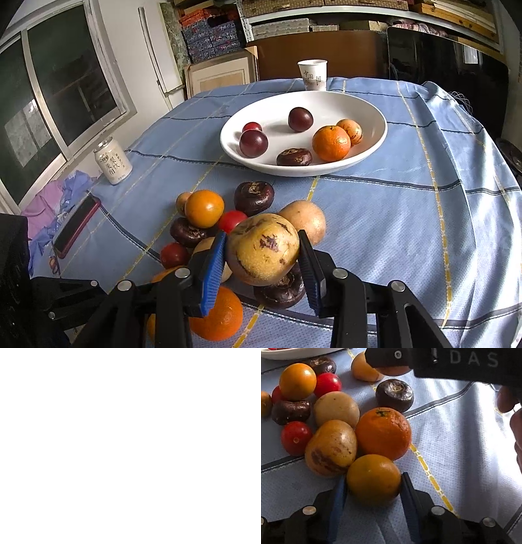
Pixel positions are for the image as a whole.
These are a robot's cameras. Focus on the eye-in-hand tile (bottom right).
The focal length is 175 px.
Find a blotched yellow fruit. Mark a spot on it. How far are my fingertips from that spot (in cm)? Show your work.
Where the fingertips would meet: at (372, 480), depth ≈ 13.1 cm
Blotched yellow fruit: at (331, 448), depth ≈ 11.5 cm
Ahead = object depth - fingertip depth = 11.5 - 13.1 = -1.6 cm
Right of the fingertips ≈ -2.7 cm
Down from the fingertips ≈ -2.6 cm
Total distance = √(ahead² + right² + down²) = √((-1.6)² + (-2.7)² + (-2.6)²) = 4.1 cm
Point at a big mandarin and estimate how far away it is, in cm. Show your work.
Pixel: (383, 434)
Edge pixels: (355, 427), (411, 438)
Apparent size = √((411 - 355)² + (438 - 427)²) = 57 px
Real size ≈ 4.4 cm
Distance from the camera = focal length × real size / apparent size = 175 × 4.4 / 57 = 13.5 cm
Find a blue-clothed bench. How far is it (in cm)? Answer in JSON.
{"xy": [446, 429], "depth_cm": 17.4}
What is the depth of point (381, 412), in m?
0.134
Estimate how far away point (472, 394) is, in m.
0.200
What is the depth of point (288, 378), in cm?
14.6
